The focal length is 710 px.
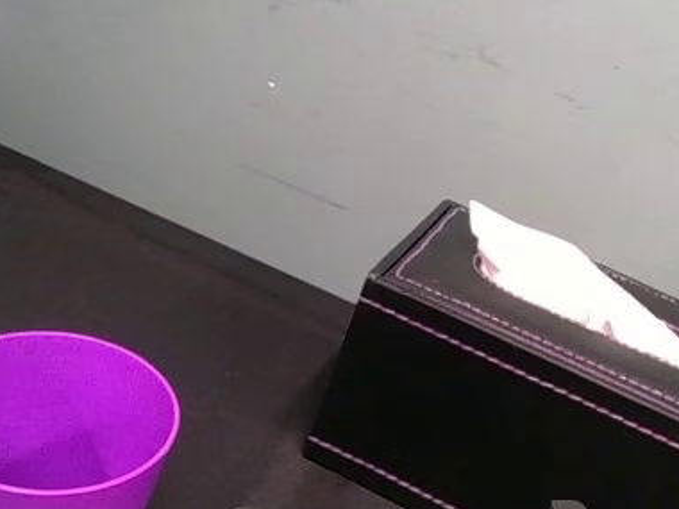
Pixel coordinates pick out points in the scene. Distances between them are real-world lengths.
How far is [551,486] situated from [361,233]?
1.512 ft

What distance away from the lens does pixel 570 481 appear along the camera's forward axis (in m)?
0.26

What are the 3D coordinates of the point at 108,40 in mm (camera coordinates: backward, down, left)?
(-749, -220, 238)

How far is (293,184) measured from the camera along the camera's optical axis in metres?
0.72

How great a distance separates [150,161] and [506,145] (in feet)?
1.25

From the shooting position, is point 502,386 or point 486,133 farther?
point 486,133

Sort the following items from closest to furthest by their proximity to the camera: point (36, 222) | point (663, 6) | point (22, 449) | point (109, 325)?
point (22, 449), point (109, 325), point (36, 222), point (663, 6)

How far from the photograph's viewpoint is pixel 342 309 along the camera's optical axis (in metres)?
0.43

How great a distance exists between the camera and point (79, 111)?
0.79 metres

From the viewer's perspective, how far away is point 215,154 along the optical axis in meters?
0.74

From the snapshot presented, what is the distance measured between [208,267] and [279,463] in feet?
0.54

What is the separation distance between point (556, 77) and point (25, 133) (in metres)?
0.59

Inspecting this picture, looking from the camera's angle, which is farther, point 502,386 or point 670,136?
point 670,136

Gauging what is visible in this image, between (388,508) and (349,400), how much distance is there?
0.05m

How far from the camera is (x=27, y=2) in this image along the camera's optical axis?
771 mm

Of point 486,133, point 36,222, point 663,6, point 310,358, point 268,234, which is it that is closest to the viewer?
point 310,358

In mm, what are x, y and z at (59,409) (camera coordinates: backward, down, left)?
(-214, 48, 85)

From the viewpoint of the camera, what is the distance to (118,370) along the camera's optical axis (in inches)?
8.22

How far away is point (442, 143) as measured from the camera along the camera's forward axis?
653 mm

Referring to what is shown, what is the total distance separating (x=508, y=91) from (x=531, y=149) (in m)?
0.05

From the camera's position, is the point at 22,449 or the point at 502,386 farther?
the point at 502,386

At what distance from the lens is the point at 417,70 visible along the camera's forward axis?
643 millimetres

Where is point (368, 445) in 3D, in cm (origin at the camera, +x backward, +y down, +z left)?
(-29.3, 8.1, -1.3)
